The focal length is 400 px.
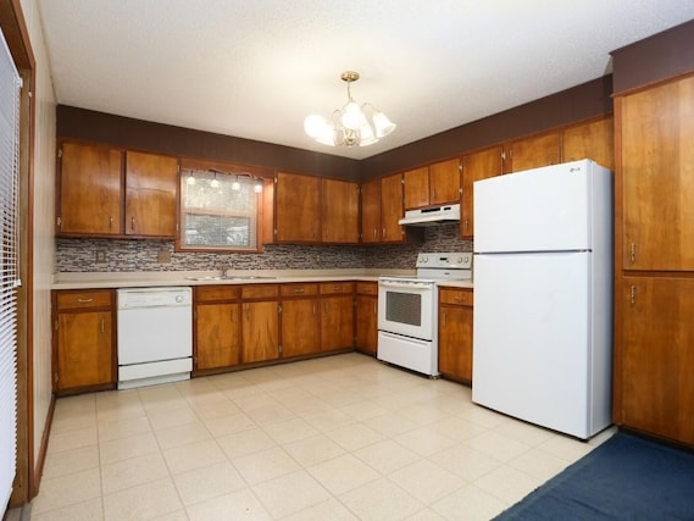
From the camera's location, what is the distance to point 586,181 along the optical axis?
2421mm

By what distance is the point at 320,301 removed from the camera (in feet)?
14.6

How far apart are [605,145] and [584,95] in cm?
45

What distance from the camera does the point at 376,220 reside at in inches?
194

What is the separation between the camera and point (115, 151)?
3.67 metres

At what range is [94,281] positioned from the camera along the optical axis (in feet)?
12.1

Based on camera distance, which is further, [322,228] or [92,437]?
[322,228]

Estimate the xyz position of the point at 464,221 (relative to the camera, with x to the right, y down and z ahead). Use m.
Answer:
(1.11, -0.37, 3.80)

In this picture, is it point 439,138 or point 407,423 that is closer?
point 407,423

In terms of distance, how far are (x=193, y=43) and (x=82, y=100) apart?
155cm

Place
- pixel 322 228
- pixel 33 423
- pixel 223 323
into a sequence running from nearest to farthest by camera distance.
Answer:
pixel 33 423
pixel 223 323
pixel 322 228

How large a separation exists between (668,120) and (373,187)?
10.1ft

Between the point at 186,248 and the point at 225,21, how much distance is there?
8.00ft

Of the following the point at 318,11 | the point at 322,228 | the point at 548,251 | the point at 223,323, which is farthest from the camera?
the point at 322,228

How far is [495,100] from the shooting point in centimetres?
335

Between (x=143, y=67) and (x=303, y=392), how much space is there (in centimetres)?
271

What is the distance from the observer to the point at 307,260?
505 cm

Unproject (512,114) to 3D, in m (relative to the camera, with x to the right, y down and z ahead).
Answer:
(1.45, -1.28, 3.49)

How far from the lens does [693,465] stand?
83.9 inches

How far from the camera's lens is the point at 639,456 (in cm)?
224

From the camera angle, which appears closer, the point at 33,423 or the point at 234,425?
the point at 33,423

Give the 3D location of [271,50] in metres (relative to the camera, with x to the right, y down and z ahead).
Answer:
(-0.48, -1.34, 2.58)

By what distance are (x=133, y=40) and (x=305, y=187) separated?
95.6 inches
